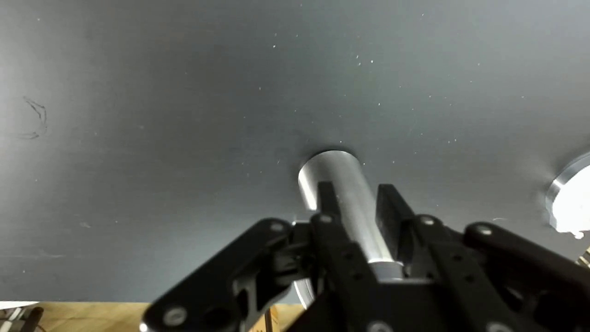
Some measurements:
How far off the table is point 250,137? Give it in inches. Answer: Around 0.0 inches.
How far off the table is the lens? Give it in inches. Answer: Around 15.8 inches.
